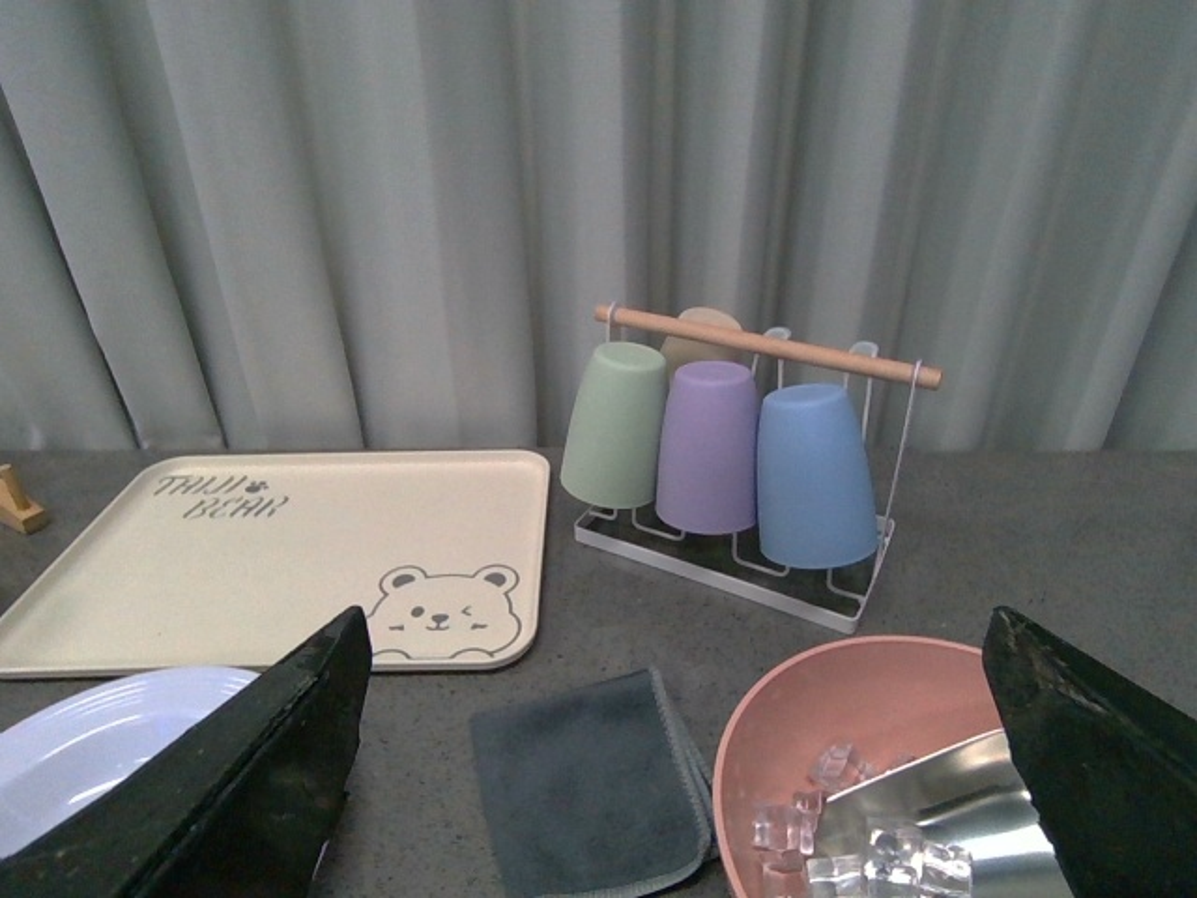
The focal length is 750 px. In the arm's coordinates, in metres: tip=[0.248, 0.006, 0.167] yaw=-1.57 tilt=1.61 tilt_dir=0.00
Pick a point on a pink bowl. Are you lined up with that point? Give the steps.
Pink bowl: at (894, 696)
Where the gripper would land, going straight down: below the picture
Error right in the picture ≈ 0.141 m
Error up in the picture ≈ 0.208 m
Picture right, in the arm's axes = (cos(yaw), sin(yaw)) = (cos(-1.57), sin(-1.57)) = (0.001, -1.000)
Picture up, in the arm's axes = (-sin(yaw), cos(yaw)) = (1.000, 0.001)
Move = error right × picture right + error up × picture up = 0.141 × (0.001, -1.000) + 0.208 × (1.000, 0.001) = (0.208, -0.141) m
Target = tip + move = (0.248, 0.006) + (0.208, -0.141) = (0.456, -0.135) m
Length of the move = √(0.208² + (-0.141)²) = 0.251 m
Lined up (within 0.02 m)? 0.251 ≥ 0.02, so no
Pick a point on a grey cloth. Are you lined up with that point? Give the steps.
Grey cloth: at (591, 771)
Where the gripper would land, going straight down: below the picture
Error right in the picture ≈ -0.020 m
Error up in the picture ≈ 0.212 m
Picture right, in the arm's axes = (cos(yaw), sin(yaw)) = (cos(-1.57), sin(-1.57)) = (0.001, -1.000)
Picture up, in the arm's axes = (-sin(yaw), cos(yaw)) = (1.000, 0.001)
Move = error right × picture right + error up × picture up = -0.020 × (0.001, -1.000) + 0.212 × (1.000, 0.001) = (0.212, 0.020) m
Target = tip + move = (0.248, 0.006) + (0.212, 0.020) = (0.460, 0.026) m
Length of the move = √(0.212² + 0.020²) = 0.213 m
Lined up (within 0.02 m)? 0.213 ≥ 0.02, so no
